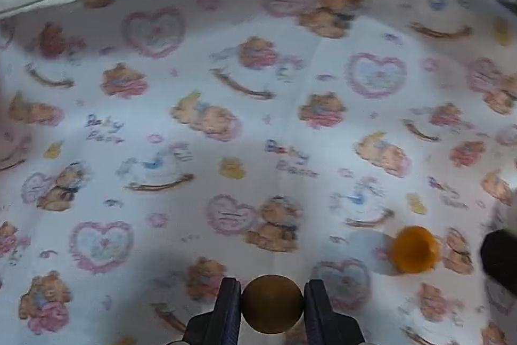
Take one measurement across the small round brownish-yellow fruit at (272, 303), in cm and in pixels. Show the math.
Actual span ≈ 2.3 cm
Endpoints: (272, 274), (272, 334)
Apparent span = 334 − 274 = 60 px
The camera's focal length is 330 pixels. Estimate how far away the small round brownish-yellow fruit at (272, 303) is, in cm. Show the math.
Distance from the camera = focal length × actual span ÷ apparent span = 330 × 2.3 ÷ 60 = 12.6 cm
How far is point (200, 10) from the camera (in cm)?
14.8
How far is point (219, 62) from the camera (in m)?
0.178
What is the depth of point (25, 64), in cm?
16.1
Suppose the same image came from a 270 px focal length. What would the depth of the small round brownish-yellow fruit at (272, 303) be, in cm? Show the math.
Distance from the camera = focal length × actual span ÷ apparent span = 270 × 2.3 ÷ 60 = 10.3 cm
